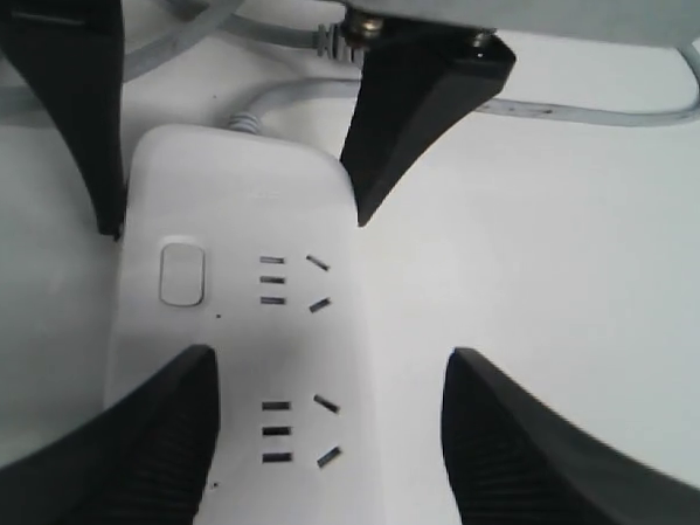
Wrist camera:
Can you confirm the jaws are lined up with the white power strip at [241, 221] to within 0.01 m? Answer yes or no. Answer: no
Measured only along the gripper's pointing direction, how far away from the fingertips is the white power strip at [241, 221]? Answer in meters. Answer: The white power strip at [241, 221]: 0.054 m.
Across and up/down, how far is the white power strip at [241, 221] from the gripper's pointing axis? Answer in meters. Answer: Move 0.024 m left and 0.026 m up.
